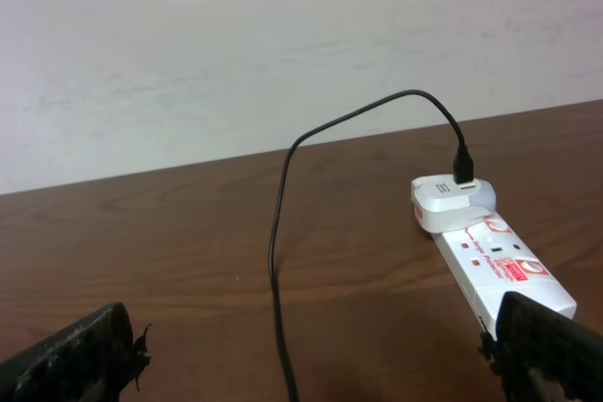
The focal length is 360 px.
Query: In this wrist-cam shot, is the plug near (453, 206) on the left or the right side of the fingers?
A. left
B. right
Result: B
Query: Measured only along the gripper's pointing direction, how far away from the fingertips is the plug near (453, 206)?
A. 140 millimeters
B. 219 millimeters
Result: B
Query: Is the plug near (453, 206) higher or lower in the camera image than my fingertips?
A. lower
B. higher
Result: B
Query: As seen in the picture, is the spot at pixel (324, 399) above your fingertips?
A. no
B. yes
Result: A
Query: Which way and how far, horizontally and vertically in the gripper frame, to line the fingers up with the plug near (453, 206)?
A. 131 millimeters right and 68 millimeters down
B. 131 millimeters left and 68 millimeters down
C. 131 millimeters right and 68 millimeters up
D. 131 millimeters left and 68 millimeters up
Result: A
